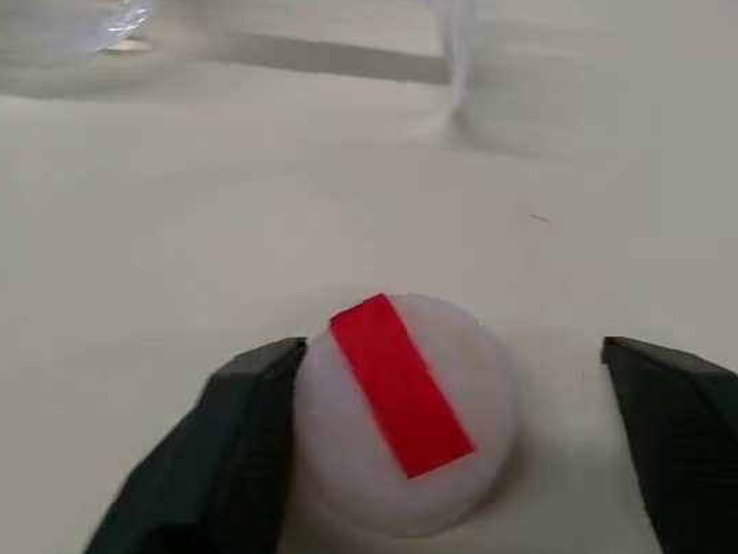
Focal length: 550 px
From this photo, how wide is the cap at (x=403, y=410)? 3.5 cm
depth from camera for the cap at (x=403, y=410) 8.5 cm
